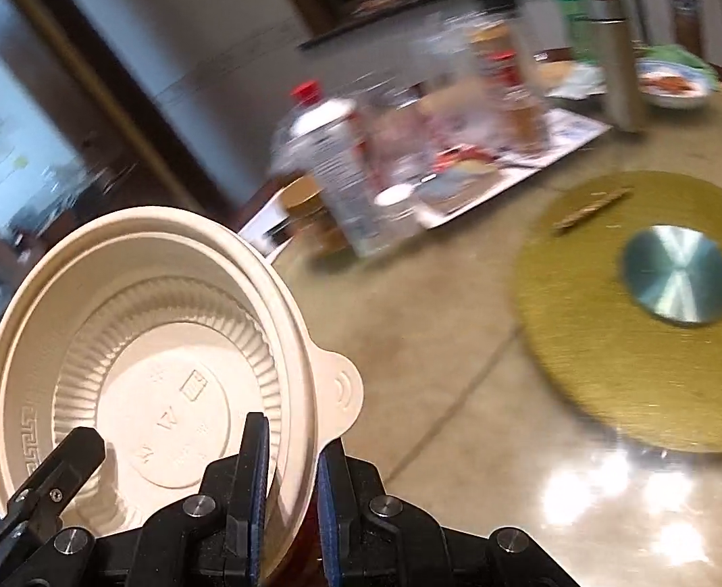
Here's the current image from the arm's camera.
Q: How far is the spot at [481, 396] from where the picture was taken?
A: 13 in.
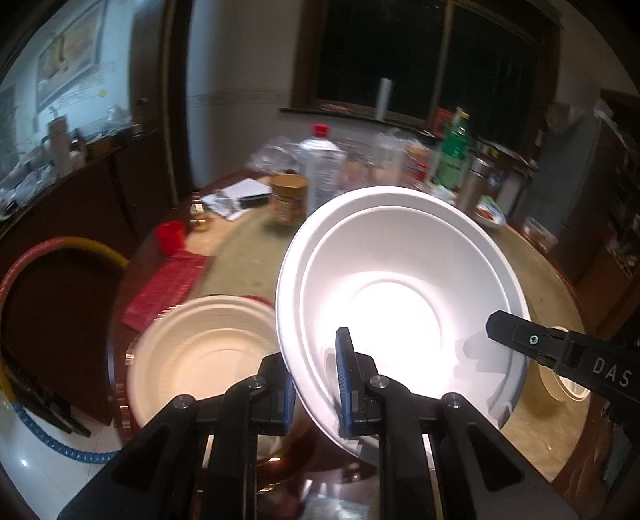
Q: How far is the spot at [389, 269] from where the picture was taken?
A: 6 in.
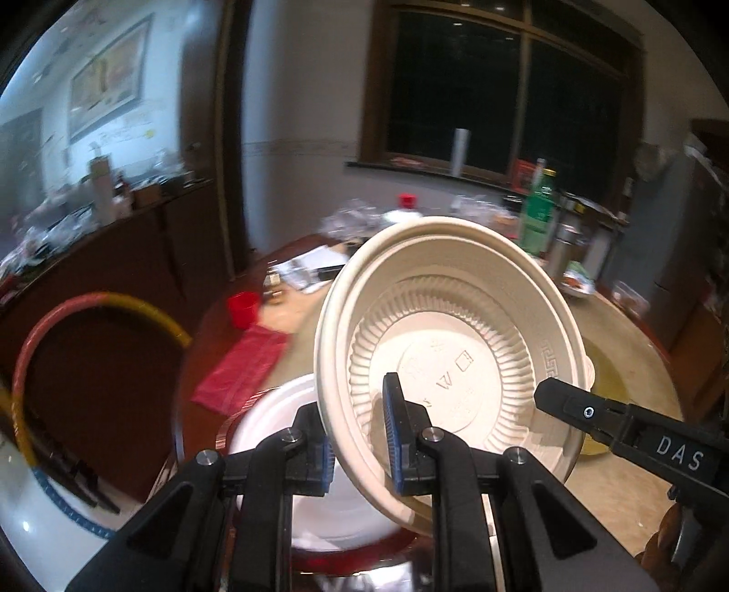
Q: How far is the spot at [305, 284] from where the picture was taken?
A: 22 in.
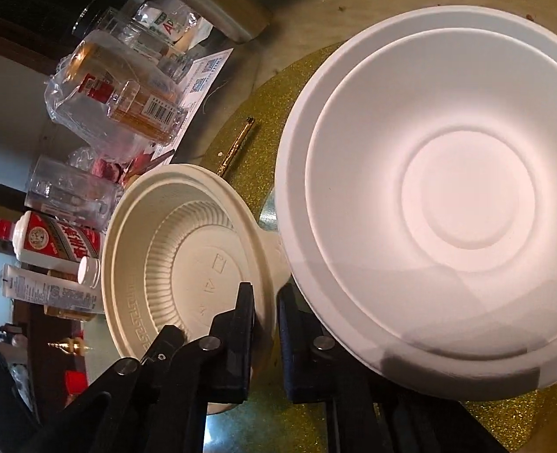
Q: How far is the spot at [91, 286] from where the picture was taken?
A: 11 in.
